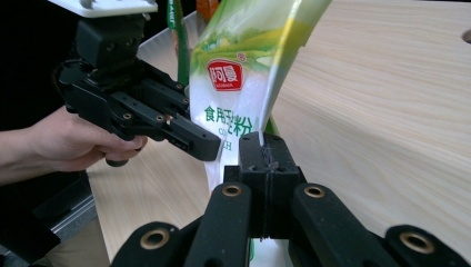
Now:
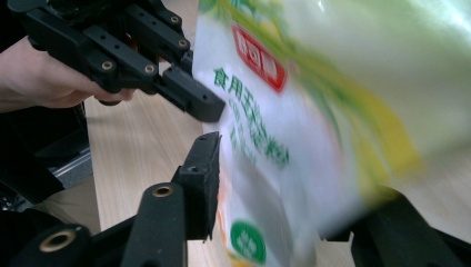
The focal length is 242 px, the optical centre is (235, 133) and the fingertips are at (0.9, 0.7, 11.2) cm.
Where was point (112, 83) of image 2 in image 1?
[129, 131]
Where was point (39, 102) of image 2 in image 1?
[56, 166]
